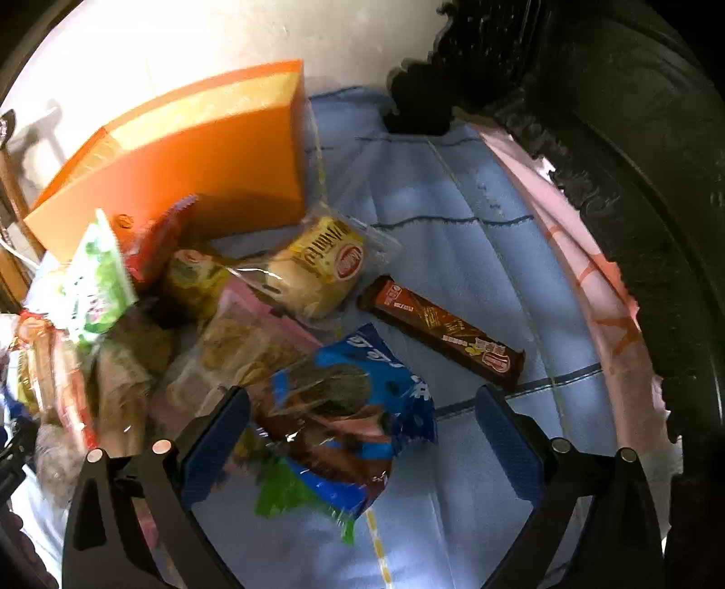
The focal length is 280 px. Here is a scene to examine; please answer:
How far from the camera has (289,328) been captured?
6.49 inches

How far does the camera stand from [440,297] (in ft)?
0.689

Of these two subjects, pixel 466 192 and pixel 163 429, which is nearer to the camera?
pixel 163 429

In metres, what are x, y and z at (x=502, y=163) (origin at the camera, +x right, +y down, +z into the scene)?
(0.189, -0.195, 0.310)

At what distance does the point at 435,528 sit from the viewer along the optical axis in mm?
128

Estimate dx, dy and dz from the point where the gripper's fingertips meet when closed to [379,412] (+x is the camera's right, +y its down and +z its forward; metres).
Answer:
(0.006, 0.011, -0.010)

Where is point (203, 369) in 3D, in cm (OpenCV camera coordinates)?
(-9.0, 3.5, 13.5)

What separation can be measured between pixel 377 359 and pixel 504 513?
0.140m

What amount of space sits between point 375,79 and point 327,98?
83 millimetres

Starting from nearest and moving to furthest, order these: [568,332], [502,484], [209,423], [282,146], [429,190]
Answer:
1. [209,423]
2. [502,484]
3. [282,146]
4. [568,332]
5. [429,190]

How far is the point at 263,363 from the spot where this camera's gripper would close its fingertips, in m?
0.061

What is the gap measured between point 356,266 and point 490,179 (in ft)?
0.760

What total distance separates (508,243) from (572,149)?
0.148 m

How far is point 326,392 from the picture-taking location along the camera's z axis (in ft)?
0.402

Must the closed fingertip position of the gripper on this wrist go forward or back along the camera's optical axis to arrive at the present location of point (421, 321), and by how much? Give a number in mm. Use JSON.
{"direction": "forward", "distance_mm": 57}

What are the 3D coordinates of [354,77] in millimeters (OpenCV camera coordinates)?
(-15, -363, 331)

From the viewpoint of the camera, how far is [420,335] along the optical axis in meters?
0.186

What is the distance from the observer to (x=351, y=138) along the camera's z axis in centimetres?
32.1

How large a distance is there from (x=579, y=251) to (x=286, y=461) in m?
0.334

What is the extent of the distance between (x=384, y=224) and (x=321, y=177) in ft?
0.316

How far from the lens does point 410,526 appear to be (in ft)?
0.423

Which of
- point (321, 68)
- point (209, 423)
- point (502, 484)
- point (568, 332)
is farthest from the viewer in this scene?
point (321, 68)

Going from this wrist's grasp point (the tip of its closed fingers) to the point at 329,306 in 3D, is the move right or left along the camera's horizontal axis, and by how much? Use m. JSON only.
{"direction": "left", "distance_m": 0.023}

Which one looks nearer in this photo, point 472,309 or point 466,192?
point 472,309

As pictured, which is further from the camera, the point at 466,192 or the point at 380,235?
the point at 466,192

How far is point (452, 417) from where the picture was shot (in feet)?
0.542

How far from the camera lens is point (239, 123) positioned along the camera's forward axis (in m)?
0.143
